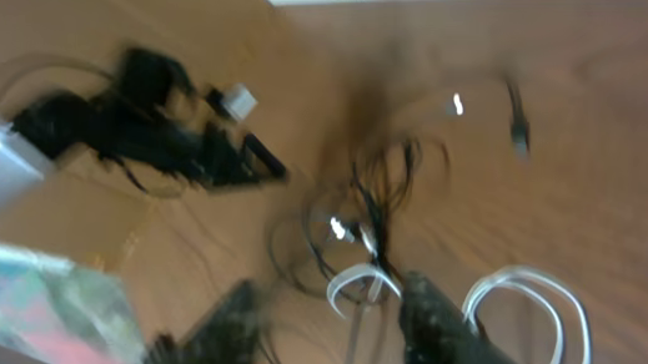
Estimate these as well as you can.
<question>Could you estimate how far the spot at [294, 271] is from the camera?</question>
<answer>Looks like 23.8 in.</answer>
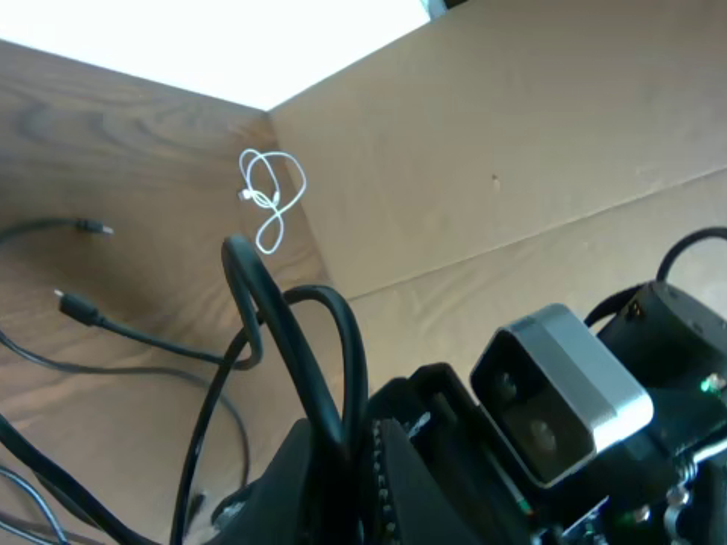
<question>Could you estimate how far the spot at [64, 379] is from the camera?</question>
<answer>Looks like 16.3 in.</answer>
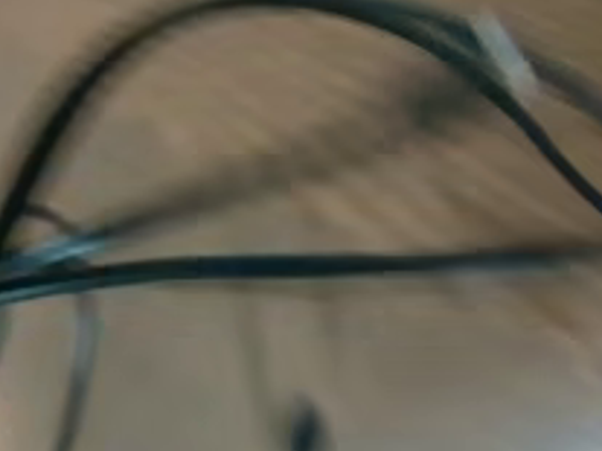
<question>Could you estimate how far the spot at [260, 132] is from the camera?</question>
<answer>Looks like 19.0 in.</answer>
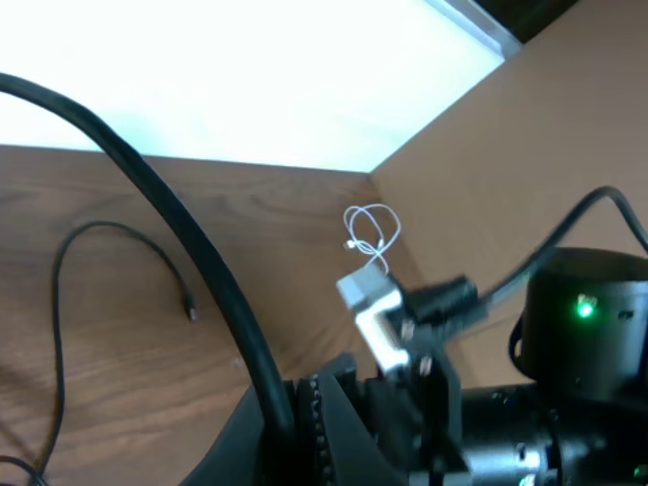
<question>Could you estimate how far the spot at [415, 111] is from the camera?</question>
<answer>Looks like 33.5 in.</answer>
